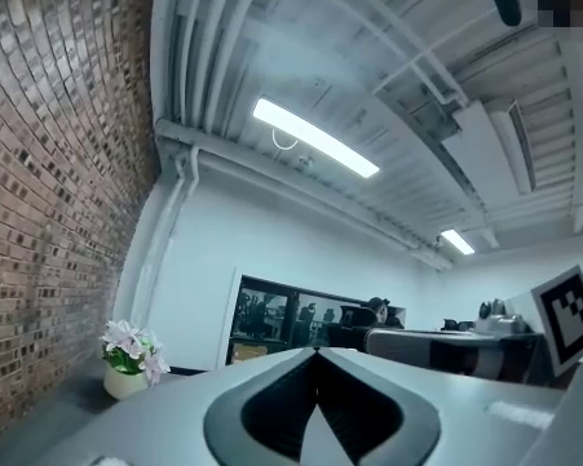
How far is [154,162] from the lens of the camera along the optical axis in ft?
6.59

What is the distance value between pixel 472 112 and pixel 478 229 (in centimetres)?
225.0

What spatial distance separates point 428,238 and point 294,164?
3064 mm

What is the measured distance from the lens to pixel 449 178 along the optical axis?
1800 millimetres

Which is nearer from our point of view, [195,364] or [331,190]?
[195,364]

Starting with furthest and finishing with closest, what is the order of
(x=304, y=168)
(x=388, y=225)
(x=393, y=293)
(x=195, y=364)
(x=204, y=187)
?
1. (x=393, y=293)
2. (x=388, y=225)
3. (x=304, y=168)
4. (x=204, y=187)
5. (x=195, y=364)

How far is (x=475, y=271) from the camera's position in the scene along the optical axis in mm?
2887

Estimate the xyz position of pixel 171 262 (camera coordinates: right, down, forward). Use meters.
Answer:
(-1.368, 0.310, 2.066)

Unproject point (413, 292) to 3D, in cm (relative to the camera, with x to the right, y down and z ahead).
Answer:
(266.3, 128.4, 367.2)

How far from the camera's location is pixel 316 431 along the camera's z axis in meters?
0.36

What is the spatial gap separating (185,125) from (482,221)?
13.428ft

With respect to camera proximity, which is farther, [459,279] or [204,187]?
[459,279]

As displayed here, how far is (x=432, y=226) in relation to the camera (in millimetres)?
3179

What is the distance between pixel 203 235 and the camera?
2.32 metres

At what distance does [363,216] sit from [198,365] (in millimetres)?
2973

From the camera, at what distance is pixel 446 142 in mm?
1422

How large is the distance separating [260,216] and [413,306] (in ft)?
12.05

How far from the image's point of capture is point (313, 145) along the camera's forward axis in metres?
1.61

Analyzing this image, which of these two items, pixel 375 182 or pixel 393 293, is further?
pixel 393 293

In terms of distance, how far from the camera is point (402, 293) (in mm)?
3529

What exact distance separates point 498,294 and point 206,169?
207.15 inches

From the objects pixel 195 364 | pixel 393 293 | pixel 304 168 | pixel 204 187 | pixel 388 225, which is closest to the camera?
pixel 195 364

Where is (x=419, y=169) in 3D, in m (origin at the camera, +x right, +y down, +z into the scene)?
(1.602, -0.853, 2.155)
